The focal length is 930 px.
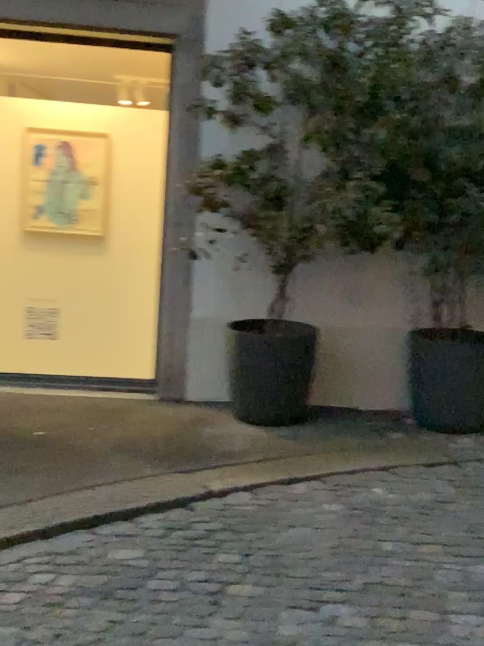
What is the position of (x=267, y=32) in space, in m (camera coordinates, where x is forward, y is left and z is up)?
(4.53, -0.13, 1.42)

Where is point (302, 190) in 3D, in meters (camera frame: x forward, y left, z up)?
(4.85, -0.32, 0.70)

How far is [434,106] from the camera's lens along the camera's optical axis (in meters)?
4.74

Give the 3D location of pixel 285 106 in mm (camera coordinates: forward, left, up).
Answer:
(4773, -225, 1116)

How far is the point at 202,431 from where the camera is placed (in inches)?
195

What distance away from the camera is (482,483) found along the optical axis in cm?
427

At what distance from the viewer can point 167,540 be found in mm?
3526

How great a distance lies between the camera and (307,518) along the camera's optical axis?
378 cm

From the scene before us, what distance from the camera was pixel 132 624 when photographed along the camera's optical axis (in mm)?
2848

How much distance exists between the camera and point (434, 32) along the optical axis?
4529 mm

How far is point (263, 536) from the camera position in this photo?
11.8 ft

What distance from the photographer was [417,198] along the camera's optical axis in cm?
472
